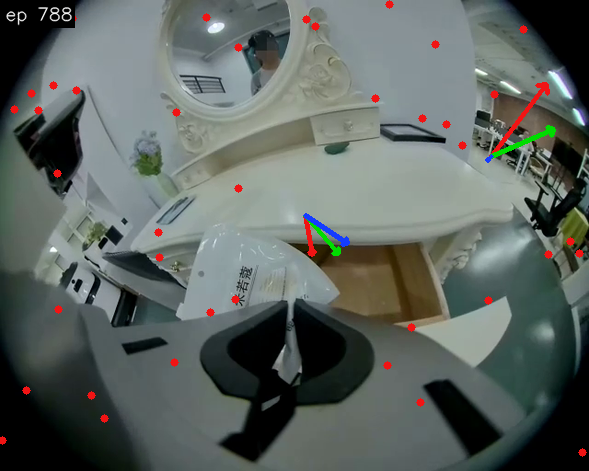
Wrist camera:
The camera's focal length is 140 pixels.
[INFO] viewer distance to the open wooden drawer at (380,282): 19.8 cm
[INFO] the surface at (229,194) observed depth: 26.8 cm
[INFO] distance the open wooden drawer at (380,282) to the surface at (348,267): 6.0 cm
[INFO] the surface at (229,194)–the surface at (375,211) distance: 26.4 cm
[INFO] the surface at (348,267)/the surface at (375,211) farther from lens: the surface at (348,267)
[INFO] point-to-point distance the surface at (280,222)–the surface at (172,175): 58.7 cm
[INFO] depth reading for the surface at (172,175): 42.1 cm
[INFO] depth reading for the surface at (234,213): 20.3 cm
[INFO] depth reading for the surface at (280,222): 15.5 cm
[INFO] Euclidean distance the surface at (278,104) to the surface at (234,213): 39.5 cm
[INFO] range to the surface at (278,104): 33.9 cm
